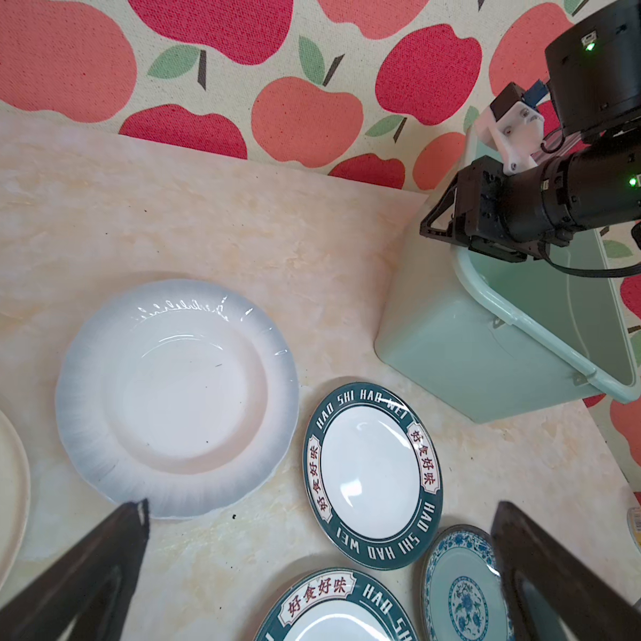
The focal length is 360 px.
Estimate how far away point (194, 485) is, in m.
0.300
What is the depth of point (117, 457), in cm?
28.5
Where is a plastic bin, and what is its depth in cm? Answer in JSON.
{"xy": [508, 337], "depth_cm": 35.3}
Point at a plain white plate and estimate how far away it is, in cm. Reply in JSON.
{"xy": [177, 381], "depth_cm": 36.1}
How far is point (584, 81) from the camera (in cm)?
18.8
